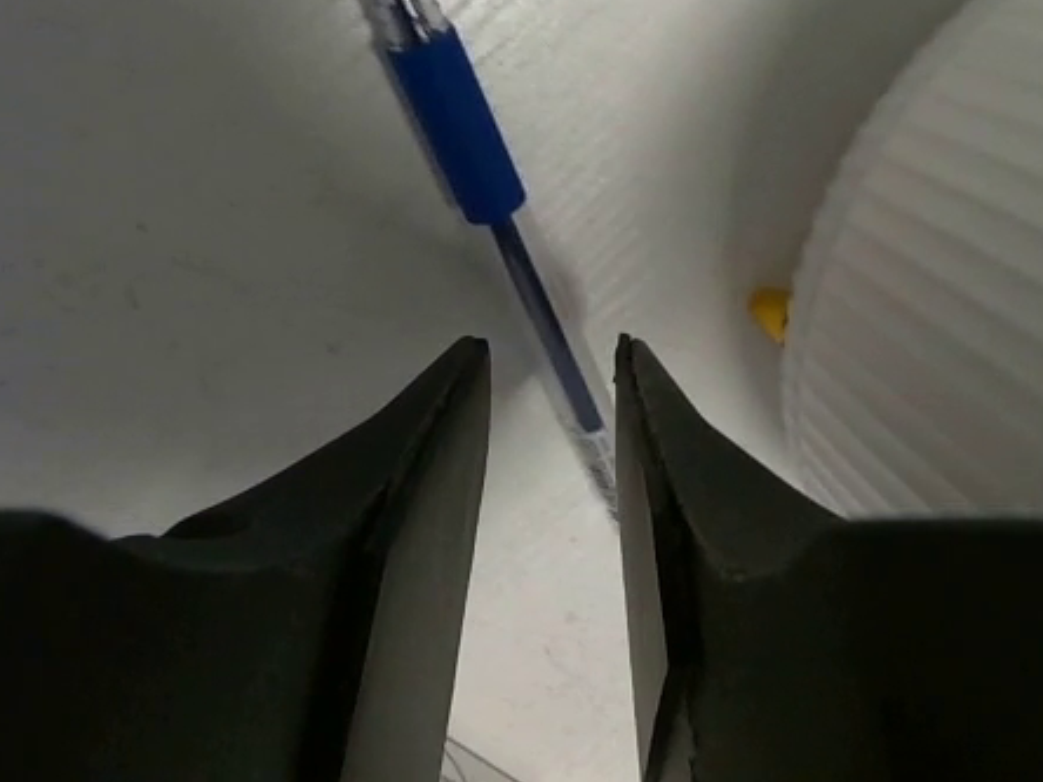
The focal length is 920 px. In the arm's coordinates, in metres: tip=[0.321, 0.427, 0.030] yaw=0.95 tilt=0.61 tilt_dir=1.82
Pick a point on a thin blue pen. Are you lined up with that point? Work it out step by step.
Thin blue pen: at (433, 78)
Spot straight below the gripper: (524, 329)
Offset right in the image ≈ -0.015 m
Offset up in the image ≈ 0.046 m
Image right, in the arm's axes = (cos(yaw), sin(yaw)) = (cos(0.95), sin(0.95)) = (0.582, 0.813)
Image up, in the arm's axes = (-sin(yaw), cos(yaw)) = (-0.813, 0.582)
Move = offset right × image right + offset up × image up = -0.015 × (0.582, 0.813) + 0.046 × (-0.813, 0.582) = (-0.046, 0.015) m
New position = tip + move = (0.321, 0.427) + (-0.046, 0.015) = (0.275, 0.442) m
Distance to move = √((-0.046)² + 0.015²) = 0.048 m
Lined up (within 0.02 m)? 0.048 ≥ 0.02, so no
